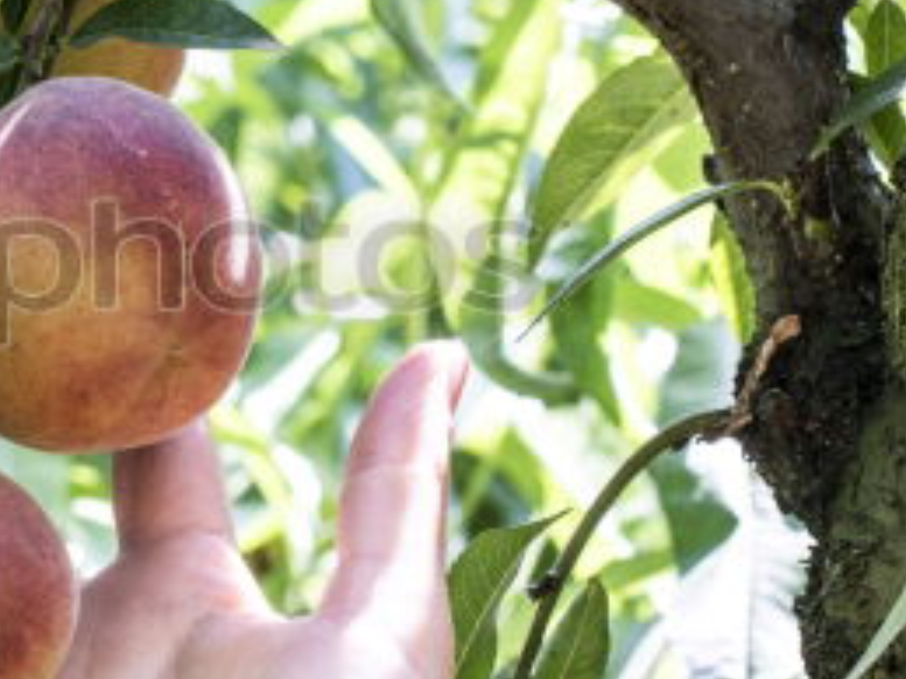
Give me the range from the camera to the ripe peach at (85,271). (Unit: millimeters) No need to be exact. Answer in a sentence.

In camera coordinates, the ripe peach at (85,271) has a depth of 999 mm.

